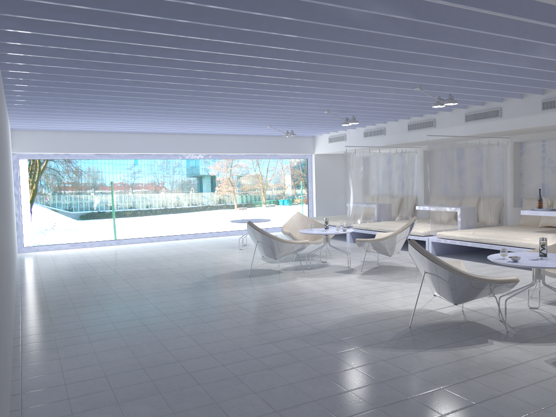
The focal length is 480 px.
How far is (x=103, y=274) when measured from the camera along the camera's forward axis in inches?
278

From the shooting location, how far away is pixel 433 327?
412cm

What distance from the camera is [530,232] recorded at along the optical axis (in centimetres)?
745

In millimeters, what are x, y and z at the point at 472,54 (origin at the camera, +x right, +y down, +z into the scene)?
(1968, -1556, 4868)

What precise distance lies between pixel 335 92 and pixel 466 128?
9.99 ft

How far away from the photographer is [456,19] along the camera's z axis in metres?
3.77

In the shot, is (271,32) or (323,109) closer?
(271,32)

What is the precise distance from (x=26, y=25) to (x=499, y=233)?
6.72 meters

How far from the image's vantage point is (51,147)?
9748 mm

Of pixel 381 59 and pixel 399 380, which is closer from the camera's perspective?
pixel 399 380

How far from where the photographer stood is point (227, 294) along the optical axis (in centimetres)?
555

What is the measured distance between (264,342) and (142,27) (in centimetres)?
262

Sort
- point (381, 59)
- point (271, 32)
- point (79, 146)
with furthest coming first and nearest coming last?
point (79, 146) > point (381, 59) > point (271, 32)

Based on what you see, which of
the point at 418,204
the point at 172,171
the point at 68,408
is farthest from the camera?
the point at 172,171

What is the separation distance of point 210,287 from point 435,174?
13.9 feet

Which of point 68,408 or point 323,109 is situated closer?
point 68,408

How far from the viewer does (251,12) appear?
335cm

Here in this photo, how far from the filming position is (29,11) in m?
3.31

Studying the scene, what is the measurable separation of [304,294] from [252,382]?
96.2 inches

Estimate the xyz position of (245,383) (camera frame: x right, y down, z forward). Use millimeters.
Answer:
(-209, 1114, 3063)

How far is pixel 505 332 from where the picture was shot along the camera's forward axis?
12.9ft

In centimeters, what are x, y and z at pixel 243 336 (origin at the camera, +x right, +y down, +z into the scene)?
(-29, 107, 400)

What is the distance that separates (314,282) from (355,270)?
3.20ft
